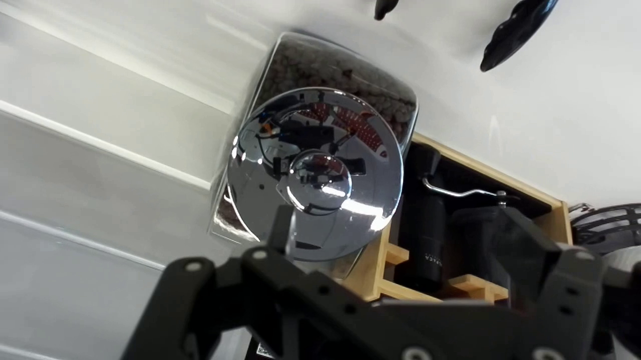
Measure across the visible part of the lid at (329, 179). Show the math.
True span ~ 12.4 cm
Opposite edges: (239, 132), (393, 213)
Span in pixels = sqrt((393 - 239)**2 + (213 - 132)**2) = 174 px
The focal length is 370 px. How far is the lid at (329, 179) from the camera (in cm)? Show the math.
Distance from the camera = focal length * true span / span in pixels = 370 * 12.4 / 174 = 26.4 cm
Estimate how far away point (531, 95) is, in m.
0.357
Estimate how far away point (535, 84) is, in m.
0.345
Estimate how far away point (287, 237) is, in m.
0.129
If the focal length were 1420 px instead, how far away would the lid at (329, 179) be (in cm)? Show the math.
Distance from the camera = focal length * true span / span in pixels = 1420 * 12.4 / 174 = 101.2 cm
